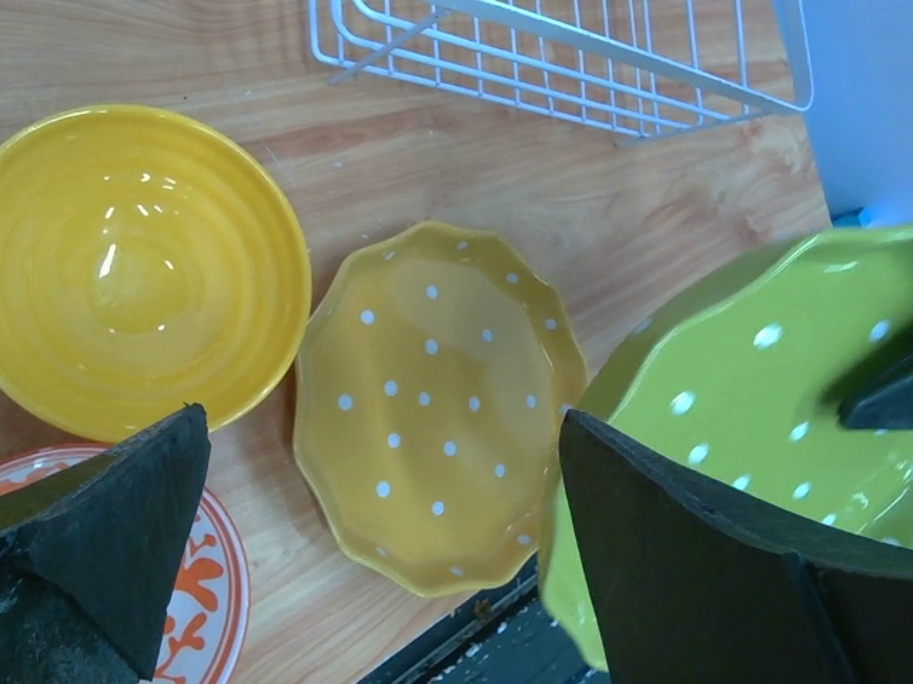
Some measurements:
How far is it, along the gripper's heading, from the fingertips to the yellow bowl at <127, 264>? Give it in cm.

Estimated 10.2 cm.

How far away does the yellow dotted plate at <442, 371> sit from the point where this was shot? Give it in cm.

Maybe 33.8 cm.

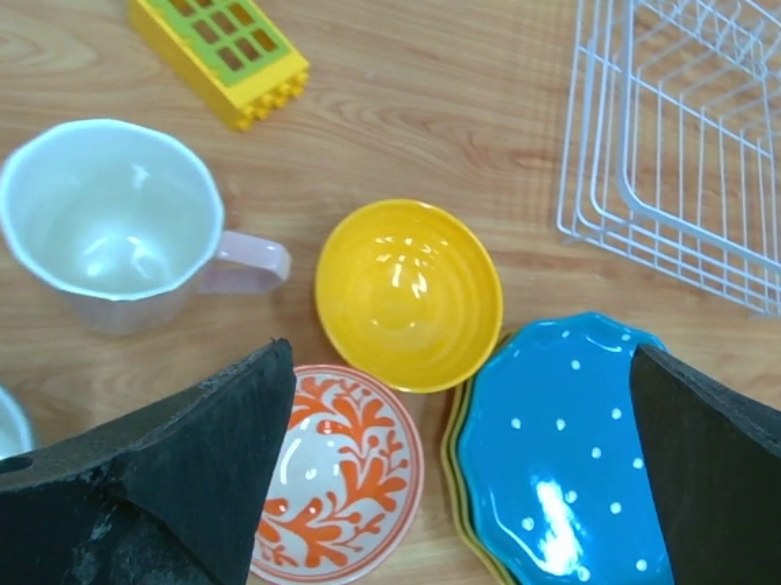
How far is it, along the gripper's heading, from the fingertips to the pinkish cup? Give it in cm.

Estimated 14.7 cm.

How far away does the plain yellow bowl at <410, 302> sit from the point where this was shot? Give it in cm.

Maybe 40.1 cm.

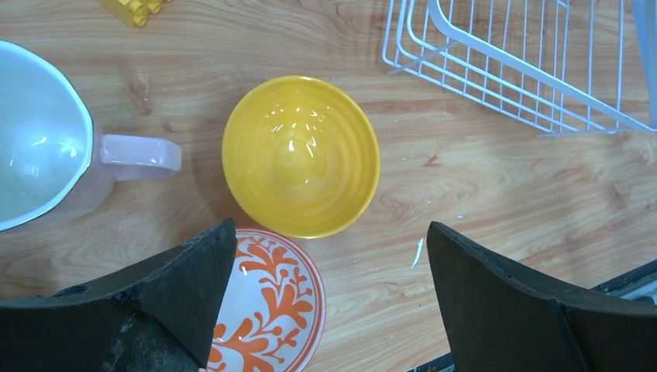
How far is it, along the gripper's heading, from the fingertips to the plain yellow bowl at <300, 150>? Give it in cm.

Estimated 12.3 cm.

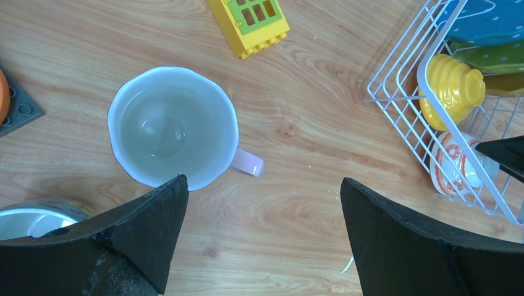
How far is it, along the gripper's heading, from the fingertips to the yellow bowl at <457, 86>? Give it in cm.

Estimated 23.9 cm.

